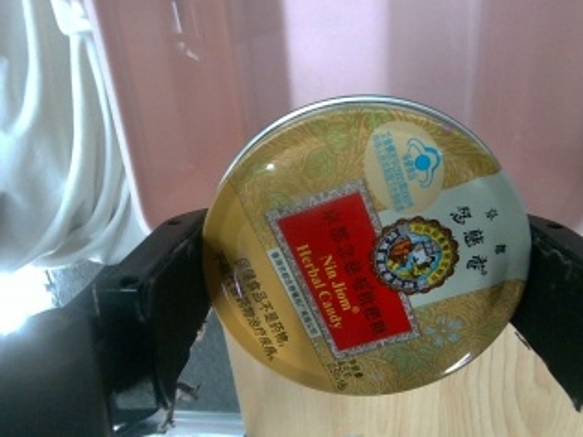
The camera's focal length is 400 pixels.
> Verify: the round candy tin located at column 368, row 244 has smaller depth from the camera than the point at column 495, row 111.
Yep
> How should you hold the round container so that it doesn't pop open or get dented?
Grip its sides gently, keeping it level
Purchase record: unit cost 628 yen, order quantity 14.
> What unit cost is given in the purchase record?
The unit cost is 628 yen.
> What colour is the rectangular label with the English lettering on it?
Red
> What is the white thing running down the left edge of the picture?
A bundle of white cable
